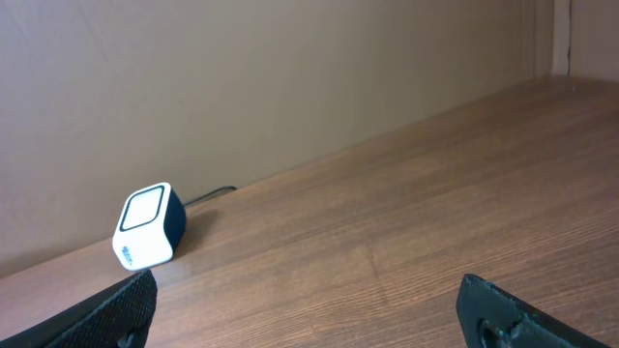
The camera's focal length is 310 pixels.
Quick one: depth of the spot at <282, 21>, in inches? 20.4 in
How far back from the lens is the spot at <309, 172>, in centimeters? 59.1 cm
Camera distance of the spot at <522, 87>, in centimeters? 59.9 cm
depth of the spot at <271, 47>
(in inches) 21.0 in
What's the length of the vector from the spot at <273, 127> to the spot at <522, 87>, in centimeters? 48.6 cm
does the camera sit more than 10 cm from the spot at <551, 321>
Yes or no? no
